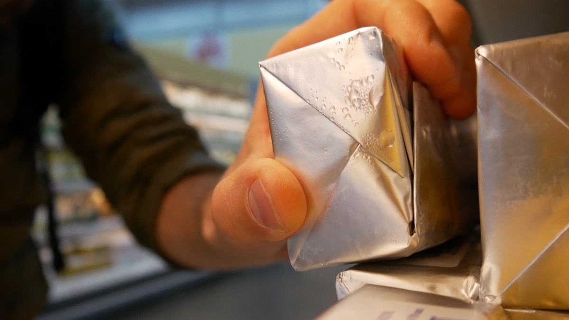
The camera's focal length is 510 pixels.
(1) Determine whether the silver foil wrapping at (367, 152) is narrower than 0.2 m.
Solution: Yes.
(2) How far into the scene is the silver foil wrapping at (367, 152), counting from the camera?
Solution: Around 0.160 m.
